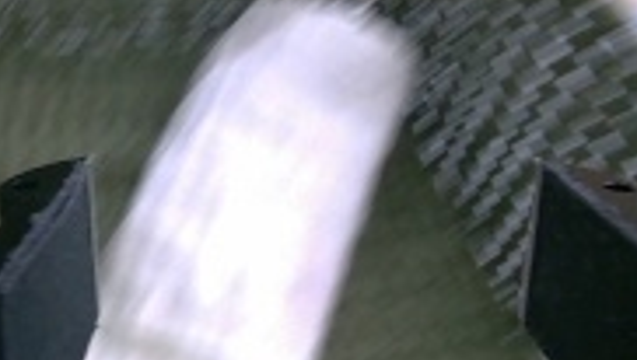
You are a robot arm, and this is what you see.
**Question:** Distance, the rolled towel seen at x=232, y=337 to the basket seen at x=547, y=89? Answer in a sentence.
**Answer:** The Euclidean distance from the rolled towel seen at x=232, y=337 to the basket seen at x=547, y=89 measures 14.2 cm.

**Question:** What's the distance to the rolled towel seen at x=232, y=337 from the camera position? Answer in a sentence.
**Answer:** By my estimate, the rolled towel seen at x=232, y=337 is 22.1 cm from the camera.

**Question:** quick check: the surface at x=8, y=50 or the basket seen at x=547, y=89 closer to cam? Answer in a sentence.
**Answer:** When the surface at x=8, y=50 and the basket seen at x=547, y=89 are compared by distance to the camera, the closer is the basket seen at x=547, y=89.

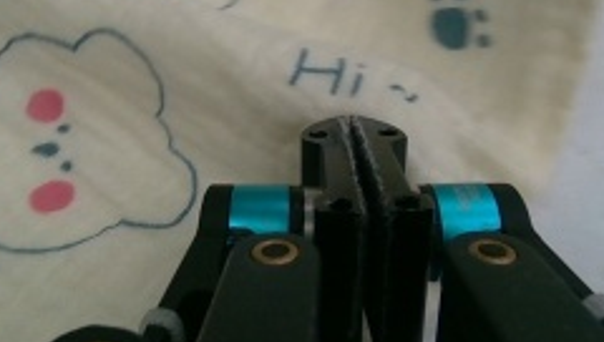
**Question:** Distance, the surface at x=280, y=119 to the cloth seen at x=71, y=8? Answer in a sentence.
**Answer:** The Euclidean distance from the surface at x=280, y=119 to the cloth seen at x=71, y=8 measures 5.3 cm.

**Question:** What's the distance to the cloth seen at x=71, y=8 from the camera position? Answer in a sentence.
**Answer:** By my estimate, the cloth seen at x=71, y=8 is 11.5 cm from the camera.

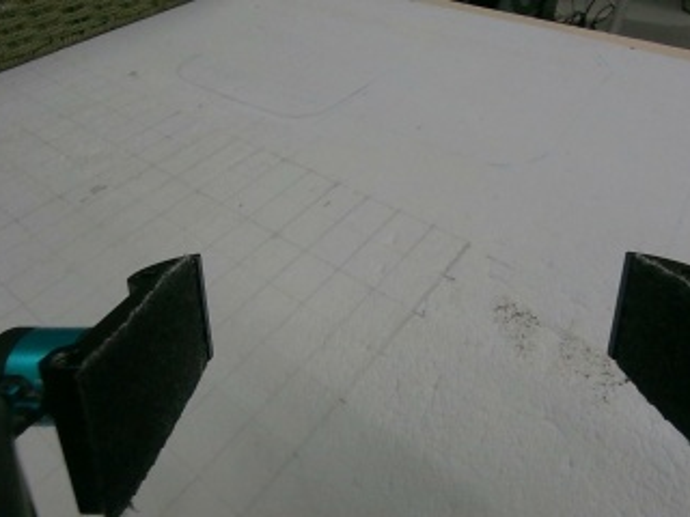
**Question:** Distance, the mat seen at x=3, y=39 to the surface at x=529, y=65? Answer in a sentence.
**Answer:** The Euclidean distance from the mat seen at x=3, y=39 to the surface at x=529, y=65 measures 39.6 cm.

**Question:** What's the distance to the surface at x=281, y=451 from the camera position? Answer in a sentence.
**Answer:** By my estimate, the surface at x=281, y=451 is 15.4 cm from the camera.

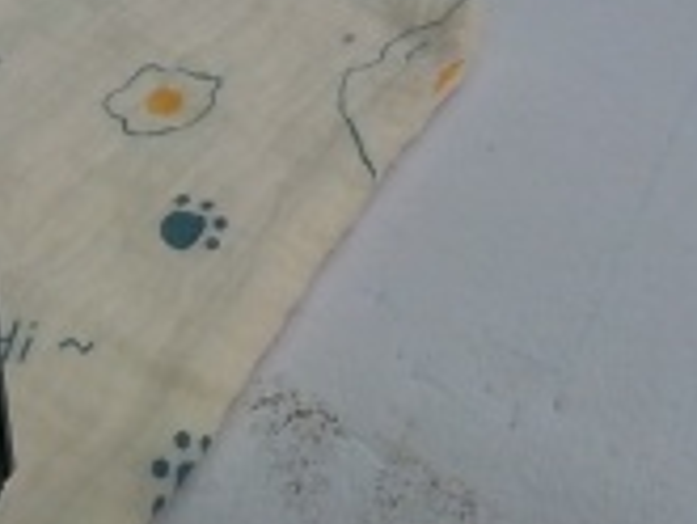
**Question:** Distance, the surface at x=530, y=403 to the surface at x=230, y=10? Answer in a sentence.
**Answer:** The Euclidean distance from the surface at x=530, y=403 to the surface at x=230, y=10 measures 14.7 cm.

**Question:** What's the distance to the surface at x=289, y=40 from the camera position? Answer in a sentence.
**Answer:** By my estimate, the surface at x=289, y=40 is 25.6 cm from the camera.

